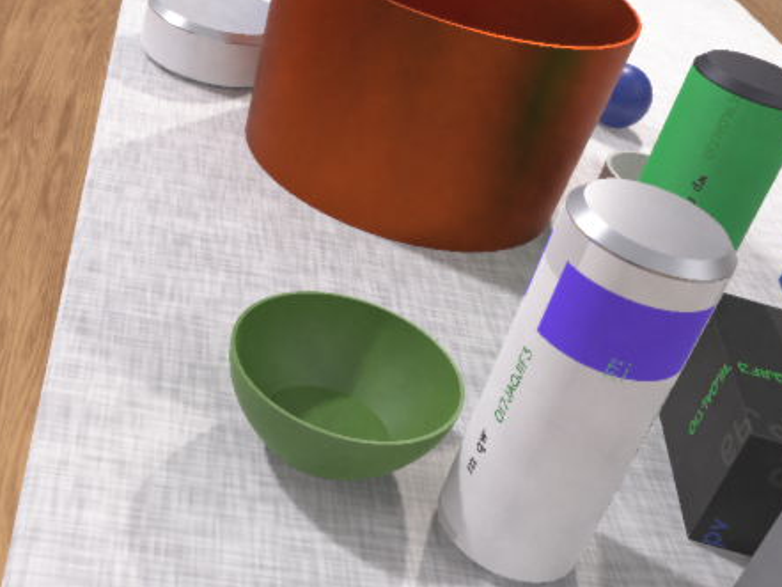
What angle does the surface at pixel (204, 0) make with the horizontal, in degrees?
0 degrees.
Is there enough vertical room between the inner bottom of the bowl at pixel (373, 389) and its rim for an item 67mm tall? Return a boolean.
False
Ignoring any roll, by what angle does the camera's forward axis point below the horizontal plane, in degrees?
31 degrees.
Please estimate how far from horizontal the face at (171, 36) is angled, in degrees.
90 degrees.
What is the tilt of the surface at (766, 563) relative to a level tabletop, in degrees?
90 degrees.
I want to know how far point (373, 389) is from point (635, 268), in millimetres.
147mm.
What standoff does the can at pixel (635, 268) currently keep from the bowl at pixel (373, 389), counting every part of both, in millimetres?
5mm.
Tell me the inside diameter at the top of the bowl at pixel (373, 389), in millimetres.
83mm.
